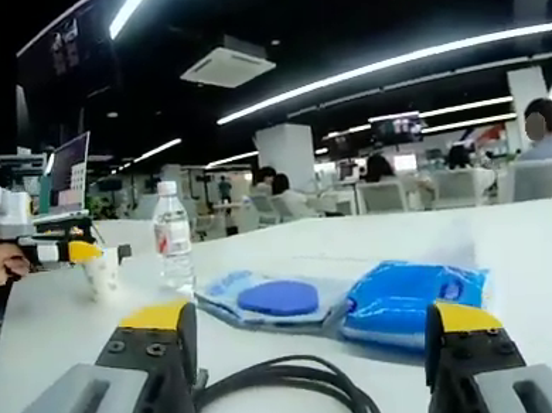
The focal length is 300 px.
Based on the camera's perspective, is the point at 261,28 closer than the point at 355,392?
No

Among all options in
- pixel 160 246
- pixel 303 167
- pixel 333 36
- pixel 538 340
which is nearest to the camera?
pixel 538 340

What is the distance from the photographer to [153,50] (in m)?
3.460

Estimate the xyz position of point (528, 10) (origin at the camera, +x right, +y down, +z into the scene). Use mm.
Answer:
(3397, -2591, 2304)

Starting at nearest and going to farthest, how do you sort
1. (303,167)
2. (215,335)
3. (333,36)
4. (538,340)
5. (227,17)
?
(538,340) < (215,335) < (227,17) < (333,36) < (303,167)

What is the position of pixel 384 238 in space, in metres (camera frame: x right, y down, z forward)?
(0.259, 0.081, 0.690)

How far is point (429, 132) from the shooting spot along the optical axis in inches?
191.37

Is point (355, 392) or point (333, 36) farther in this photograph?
point (333, 36)

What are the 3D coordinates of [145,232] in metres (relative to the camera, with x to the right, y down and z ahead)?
(-1.020, 0.222, 2.184)

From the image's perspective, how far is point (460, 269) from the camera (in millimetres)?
206

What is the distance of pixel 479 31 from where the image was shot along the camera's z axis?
313.5cm

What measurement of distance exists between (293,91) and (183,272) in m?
5.009

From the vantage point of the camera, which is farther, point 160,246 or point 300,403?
point 160,246

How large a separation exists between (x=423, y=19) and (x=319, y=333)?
4272 millimetres

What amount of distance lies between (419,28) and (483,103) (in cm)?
210.7

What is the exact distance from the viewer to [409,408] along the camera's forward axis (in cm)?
14.5

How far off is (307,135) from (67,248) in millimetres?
5552

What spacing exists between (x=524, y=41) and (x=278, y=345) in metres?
5.532

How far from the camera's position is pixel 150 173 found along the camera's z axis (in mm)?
5670

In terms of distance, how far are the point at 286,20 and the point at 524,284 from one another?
3.831 meters

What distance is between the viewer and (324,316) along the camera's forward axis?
0.916 ft

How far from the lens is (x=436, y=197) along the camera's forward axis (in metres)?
2.924

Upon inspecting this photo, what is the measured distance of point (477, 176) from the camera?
262.5cm
